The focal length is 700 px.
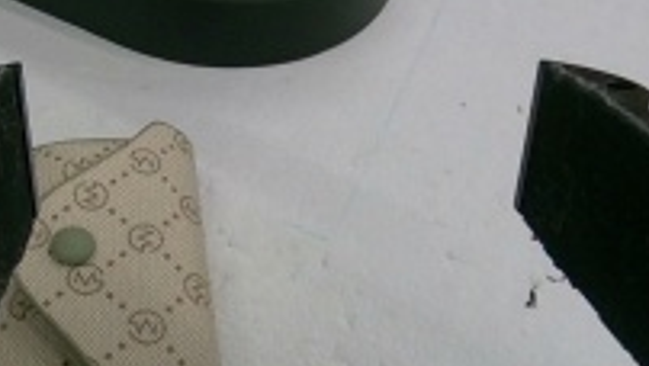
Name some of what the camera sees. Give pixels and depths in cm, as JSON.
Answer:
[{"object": "monogrammed pouch", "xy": [104, 322], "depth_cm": 14.9}]

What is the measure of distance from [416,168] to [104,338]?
12.3 centimetres

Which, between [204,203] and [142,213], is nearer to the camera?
[142,213]

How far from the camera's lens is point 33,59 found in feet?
0.769

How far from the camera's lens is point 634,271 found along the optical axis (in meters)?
0.092

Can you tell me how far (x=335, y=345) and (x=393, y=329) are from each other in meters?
0.017

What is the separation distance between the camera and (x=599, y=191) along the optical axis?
3.85 inches

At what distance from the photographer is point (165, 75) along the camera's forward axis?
0.241 metres

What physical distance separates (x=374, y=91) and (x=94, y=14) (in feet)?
0.341

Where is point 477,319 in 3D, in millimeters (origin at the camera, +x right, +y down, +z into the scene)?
(41, 38, 204)

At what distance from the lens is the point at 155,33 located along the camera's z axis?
0.237 meters

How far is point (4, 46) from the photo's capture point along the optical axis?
236 mm

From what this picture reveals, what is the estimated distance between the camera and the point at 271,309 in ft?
0.635

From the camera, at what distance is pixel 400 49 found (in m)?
0.271

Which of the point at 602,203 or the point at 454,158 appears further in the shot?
the point at 454,158

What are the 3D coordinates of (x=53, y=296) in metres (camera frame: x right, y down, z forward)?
(-0.060, 0.025, 0.149)

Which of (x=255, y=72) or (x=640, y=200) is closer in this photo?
(x=640, y=200)
